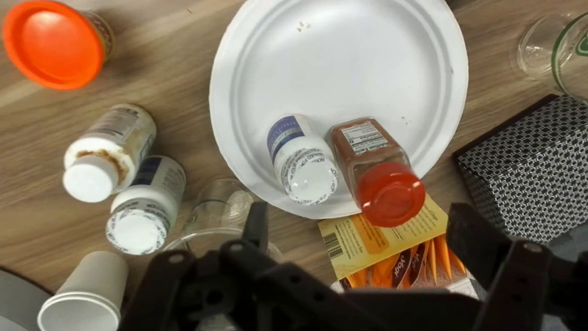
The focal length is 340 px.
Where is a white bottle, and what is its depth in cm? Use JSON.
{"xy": [104, 155], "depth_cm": 21.1}
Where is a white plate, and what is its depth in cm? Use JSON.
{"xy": [337, 61], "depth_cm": 28.3}
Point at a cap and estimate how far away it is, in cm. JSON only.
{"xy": [90, 176], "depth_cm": 19.8}
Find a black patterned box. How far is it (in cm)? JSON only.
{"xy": [523, 163], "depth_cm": 28.6}
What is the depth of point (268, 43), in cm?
26.5
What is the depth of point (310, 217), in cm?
32.6
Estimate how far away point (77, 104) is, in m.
0.269
